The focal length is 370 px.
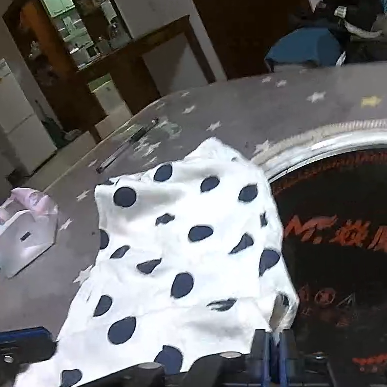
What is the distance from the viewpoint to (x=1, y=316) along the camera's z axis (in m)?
0.37

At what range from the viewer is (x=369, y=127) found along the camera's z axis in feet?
1.06

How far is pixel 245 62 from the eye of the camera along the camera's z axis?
2689mm

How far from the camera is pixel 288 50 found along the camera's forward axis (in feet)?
4.49

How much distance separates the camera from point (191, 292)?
0.24m

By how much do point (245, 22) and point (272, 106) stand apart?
7.624 feet

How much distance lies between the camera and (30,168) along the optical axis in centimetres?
419.4

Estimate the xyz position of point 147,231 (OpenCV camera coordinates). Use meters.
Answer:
(-0.042, 0.034, 0.334)

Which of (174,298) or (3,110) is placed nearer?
(174,298)

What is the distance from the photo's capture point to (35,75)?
442.6cm

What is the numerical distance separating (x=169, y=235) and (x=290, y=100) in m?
0.26

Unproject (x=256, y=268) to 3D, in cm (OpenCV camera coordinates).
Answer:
(4.0, 4.8, 23.1)

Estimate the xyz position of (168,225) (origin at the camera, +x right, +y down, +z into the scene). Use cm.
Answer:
(-2.2, 2.7, 32.9)

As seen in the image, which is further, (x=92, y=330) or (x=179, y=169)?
(x=179, y=169)

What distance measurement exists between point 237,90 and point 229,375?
56.4 cm

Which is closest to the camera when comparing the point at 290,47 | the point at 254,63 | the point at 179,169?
the point at 179,169

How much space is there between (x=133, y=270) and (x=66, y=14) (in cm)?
489.1

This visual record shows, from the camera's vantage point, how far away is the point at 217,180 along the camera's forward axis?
1.137 ft

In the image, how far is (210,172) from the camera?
35.7 centimetres

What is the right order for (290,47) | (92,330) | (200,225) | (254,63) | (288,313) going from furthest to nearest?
(254,63) > (290,47) > (200,225) > (92,330) > (288,313)

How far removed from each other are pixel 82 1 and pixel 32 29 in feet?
3.66

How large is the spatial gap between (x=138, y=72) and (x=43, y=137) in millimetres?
1825

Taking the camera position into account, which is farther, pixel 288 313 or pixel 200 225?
pixel 200 225
